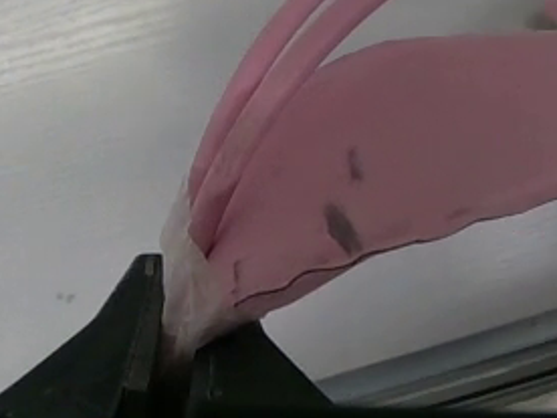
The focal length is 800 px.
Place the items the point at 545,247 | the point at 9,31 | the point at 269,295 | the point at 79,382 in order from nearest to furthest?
1. the point at 79,382
2. the point at 269,295
3. the point at 9,31
4. the point at 545,247

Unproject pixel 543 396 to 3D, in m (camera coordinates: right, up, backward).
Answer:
(0.144, -0.102, -0.445)

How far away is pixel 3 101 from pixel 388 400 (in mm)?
256

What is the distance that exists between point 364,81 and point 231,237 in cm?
3.5

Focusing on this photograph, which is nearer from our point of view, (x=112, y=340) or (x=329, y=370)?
(x=112, y=340)

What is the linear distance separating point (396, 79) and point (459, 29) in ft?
0.937

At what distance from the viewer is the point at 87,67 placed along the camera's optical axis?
0.378 m

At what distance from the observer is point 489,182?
11.4 centimetres

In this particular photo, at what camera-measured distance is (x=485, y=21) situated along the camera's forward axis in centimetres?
39.7

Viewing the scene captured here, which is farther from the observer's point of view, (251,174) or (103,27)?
(103,27)

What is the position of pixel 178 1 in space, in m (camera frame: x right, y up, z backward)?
(-0.048, 0.100, -0.376)

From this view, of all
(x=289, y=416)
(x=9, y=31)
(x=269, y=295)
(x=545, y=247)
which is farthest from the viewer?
(x=545, y=247)

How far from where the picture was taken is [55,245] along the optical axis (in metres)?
0.395

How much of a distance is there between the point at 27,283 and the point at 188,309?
31.0 centimetres

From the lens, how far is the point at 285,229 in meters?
0.115

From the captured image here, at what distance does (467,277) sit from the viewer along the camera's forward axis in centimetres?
42.7

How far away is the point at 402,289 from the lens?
1.391ft

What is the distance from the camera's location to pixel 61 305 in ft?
1.322

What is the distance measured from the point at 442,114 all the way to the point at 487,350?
341 millimetres

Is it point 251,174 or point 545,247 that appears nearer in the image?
point 251,174

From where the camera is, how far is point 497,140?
11.8 cm

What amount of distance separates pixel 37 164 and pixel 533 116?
309 mm

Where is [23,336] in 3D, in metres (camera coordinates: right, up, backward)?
(-0.132, -0.066, -0.404)
